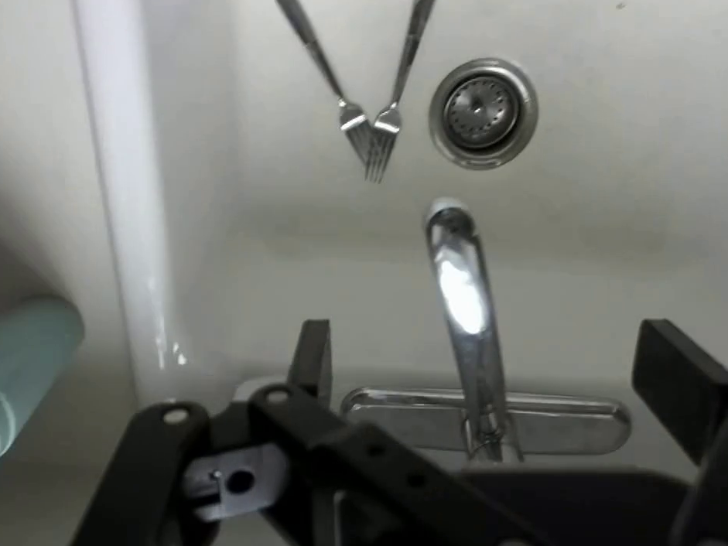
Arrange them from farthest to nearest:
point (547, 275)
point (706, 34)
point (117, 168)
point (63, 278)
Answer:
point (547, 275) > point (706, 34) > point (63, 278) > point (117, 168)

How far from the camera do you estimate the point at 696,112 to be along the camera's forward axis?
57.5 cm

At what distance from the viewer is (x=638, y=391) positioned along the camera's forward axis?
0.521 feet

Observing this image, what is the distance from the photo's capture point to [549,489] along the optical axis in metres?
0.091

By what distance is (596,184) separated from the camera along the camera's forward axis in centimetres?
61.8

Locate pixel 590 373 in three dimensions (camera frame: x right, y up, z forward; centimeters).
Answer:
(20.3, -9.0, 50.2)

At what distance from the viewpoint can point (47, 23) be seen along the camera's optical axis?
400 millimetres

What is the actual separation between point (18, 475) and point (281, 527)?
1.834 ft

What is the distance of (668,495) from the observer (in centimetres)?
8.9

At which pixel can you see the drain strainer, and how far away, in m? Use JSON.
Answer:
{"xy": [479, 113], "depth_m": 0.604}

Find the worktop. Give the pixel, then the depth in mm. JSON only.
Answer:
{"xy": [14, 77], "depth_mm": 415}

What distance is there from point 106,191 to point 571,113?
1.494 feet

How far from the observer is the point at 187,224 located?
19.70 inches

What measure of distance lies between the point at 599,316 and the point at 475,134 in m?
0.258

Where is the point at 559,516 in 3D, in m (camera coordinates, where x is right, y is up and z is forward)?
(0.029, -0.037, 0.085)

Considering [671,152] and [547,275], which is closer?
[671,152]

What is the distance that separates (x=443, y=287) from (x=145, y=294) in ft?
0.900

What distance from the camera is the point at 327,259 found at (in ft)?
2.136

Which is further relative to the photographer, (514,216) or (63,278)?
(514,216)

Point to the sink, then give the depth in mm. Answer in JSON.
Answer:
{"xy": [654, 186], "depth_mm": 610}
